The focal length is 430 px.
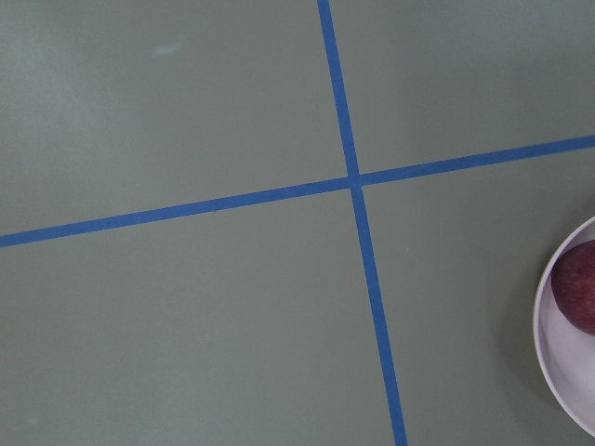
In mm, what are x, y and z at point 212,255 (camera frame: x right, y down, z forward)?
(-73, 26, 369)

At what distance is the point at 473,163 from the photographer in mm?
366

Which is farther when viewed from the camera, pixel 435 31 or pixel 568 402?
pixel 435 31

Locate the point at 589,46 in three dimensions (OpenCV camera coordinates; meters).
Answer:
(0.250, -0.153, 0.367)

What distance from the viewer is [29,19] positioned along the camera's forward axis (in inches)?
15.00

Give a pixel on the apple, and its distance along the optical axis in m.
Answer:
[578, 287], 0.310 m

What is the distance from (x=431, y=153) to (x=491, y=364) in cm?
18.4

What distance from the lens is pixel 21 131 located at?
1.237 feet

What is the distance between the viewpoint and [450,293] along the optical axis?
36.2cm

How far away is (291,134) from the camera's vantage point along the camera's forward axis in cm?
37.1

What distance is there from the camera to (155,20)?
377mm

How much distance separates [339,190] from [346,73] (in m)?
0.101

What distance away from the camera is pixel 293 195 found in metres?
0.369

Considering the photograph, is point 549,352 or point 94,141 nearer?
point 549,352

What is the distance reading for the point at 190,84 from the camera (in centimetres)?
37.5

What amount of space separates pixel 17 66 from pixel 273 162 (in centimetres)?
24.4

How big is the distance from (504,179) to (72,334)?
1.282 ft
